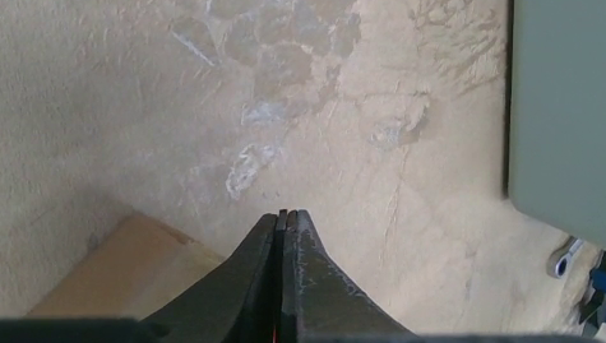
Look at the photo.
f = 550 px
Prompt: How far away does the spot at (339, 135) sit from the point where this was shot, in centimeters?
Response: It's 24.0 centimeters away.

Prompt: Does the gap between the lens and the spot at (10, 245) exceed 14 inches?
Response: Nope.

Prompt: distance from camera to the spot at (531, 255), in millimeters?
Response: 386 millimeters.

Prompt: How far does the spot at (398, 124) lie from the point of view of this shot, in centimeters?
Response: I'd estimate 26.4 centimeters.

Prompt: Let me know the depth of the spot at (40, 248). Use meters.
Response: It's roughly 0.171 meters from the lens.

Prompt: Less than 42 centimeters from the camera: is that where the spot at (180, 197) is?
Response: Yep.

